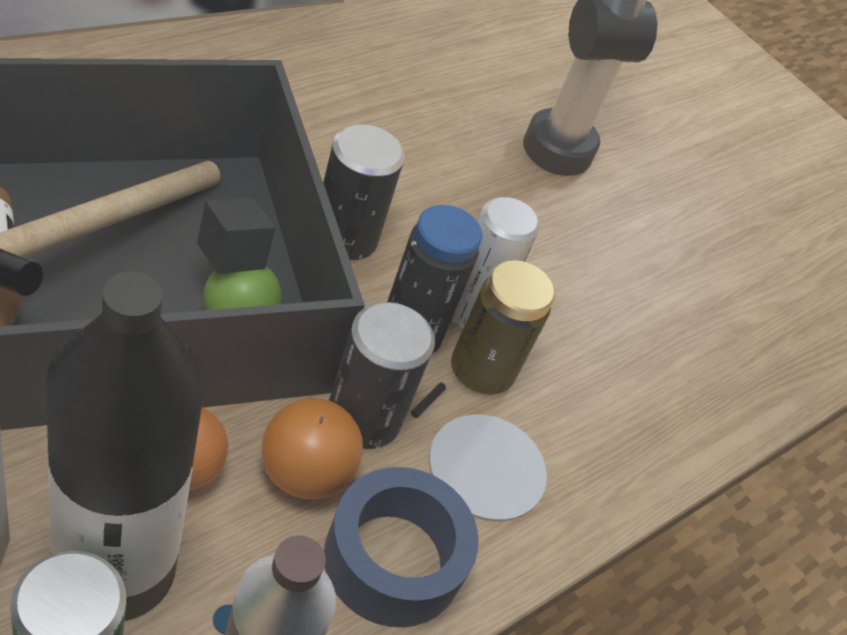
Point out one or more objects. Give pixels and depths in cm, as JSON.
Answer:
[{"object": "cube", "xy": [236, 235], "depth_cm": 87.3}, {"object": "jar", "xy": [438, 265], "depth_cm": 88.5}]

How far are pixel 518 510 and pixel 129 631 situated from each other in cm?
32.5

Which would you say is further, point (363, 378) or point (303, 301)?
point (303, 301)

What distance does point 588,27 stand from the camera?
107.4 centimetres

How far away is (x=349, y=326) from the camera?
2.839ft

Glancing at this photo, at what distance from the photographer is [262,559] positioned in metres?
0.68

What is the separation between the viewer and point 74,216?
88.9 centimetres

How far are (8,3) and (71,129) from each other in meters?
0.25

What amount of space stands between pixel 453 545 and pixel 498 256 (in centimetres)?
25.9

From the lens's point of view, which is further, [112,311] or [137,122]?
[137,122]

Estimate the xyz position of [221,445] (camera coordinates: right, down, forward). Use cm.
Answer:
(-15.3, 9.7, 81.6)

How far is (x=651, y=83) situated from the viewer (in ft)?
4.46

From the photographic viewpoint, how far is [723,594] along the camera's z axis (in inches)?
74.16

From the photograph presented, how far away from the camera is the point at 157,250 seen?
38.77 inches

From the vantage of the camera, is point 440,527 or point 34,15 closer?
point 440,527

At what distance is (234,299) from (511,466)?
0.28 meters

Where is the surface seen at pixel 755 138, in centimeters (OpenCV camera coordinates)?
(41.2, -22.2, 133.9)

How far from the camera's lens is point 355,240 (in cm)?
101.2
